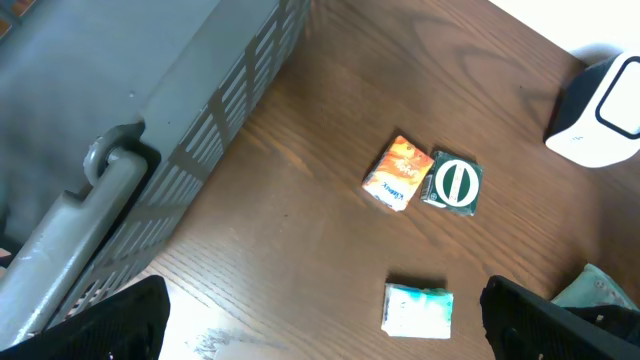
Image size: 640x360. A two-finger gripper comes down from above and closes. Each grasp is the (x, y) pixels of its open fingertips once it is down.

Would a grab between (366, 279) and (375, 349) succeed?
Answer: No

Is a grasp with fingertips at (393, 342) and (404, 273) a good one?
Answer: Yes

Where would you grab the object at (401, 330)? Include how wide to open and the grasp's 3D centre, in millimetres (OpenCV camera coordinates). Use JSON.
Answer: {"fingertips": [[409, 340], [414, 275]], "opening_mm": 73, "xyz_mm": [104, 148, 377]}

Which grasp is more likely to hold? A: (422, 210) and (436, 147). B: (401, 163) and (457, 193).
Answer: A

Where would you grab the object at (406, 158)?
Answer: [[416, 208], [430, 144]]

